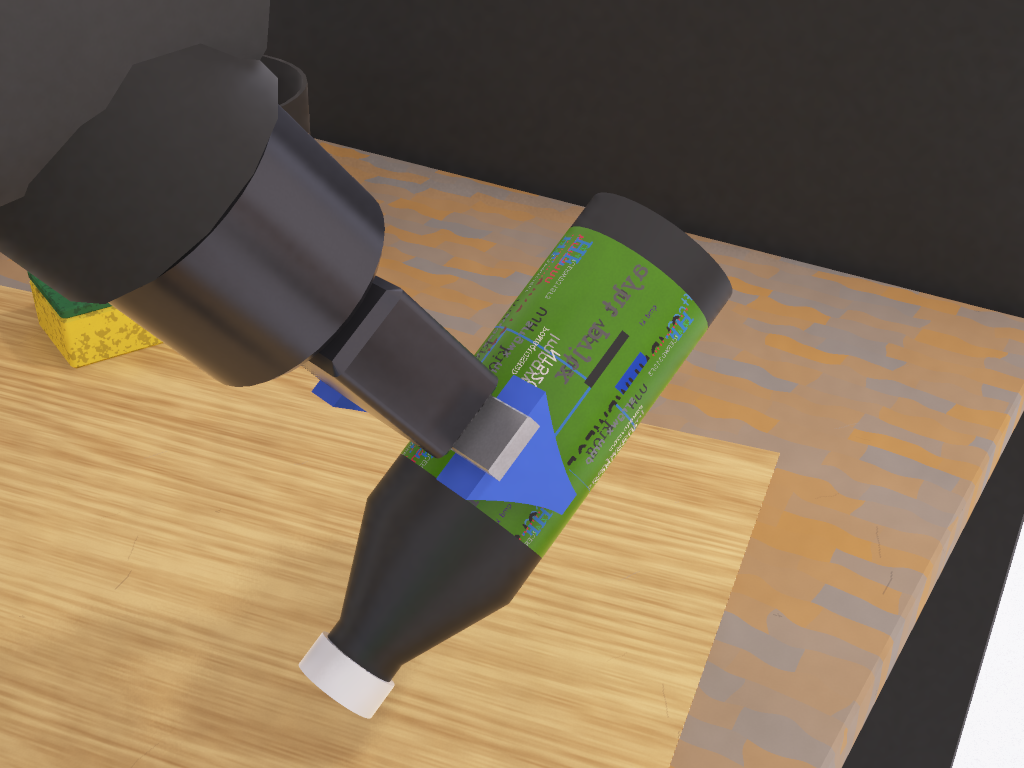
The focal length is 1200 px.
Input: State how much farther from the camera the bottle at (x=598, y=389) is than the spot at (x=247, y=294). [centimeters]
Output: From the viewpoint, the bottle at (x=598, y=389) is farther than the spot at (x=247, y=294) by approximately 9.0 cm.
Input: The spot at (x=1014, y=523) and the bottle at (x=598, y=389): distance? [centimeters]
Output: The spot at (x=1014, y=523) and the bottle at (x=598, y=389) are 53.1 cm apart.
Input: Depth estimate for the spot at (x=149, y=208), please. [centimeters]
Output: From the lens, the spot at (x=149, y=208) is about 27.2 cm away.
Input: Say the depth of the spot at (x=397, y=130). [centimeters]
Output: Along the camera's viewing axis, the spot at (x=397, y=130) is 95.0 cm out.
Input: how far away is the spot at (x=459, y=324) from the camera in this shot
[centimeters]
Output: Seen from the camera, the spot at (x=459, y=324) lies at a depth of 72.1 cm.
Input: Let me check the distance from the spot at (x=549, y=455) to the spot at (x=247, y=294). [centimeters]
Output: The estimated distance from the spot at (x=247, y=294) to the spot at (x=549, y=455) is 10.9 cm.
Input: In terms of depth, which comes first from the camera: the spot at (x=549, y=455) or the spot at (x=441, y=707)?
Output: In the comparison between the spot at (x=549, y=455) and the spot at (x=441, y=707), the closer to the camera is the spot at (x=549, y=455).
